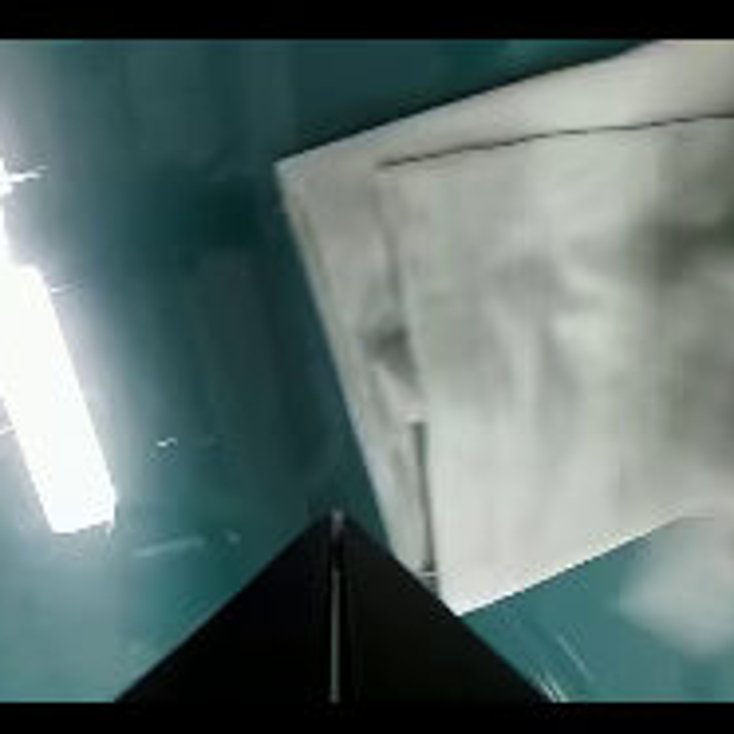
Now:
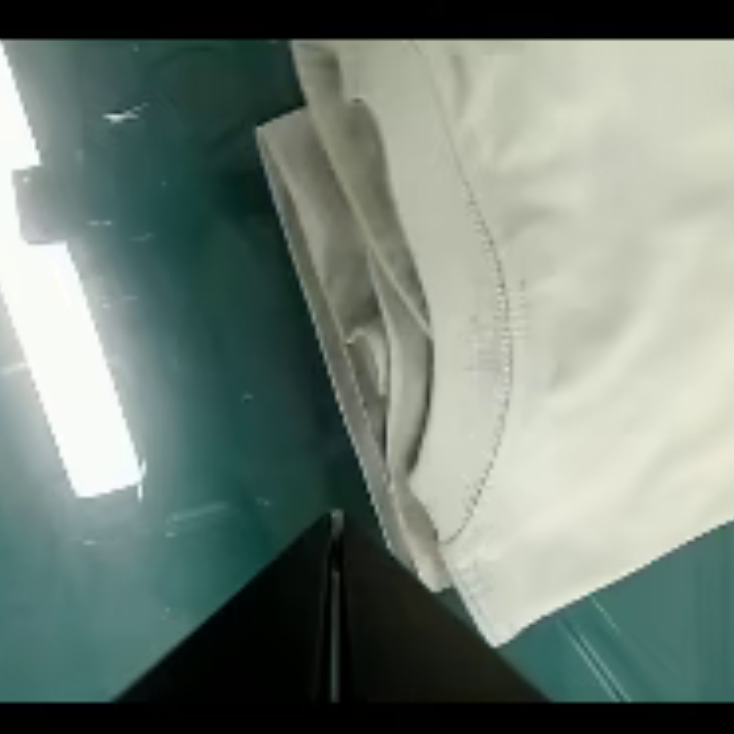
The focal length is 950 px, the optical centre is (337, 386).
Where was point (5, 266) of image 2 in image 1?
out of view
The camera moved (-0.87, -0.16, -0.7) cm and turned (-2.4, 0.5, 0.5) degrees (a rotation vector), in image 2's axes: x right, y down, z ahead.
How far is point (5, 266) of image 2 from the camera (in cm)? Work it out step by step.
Same point in image 1: out of view, so can't triangulate
Depth: about 28.6 cm
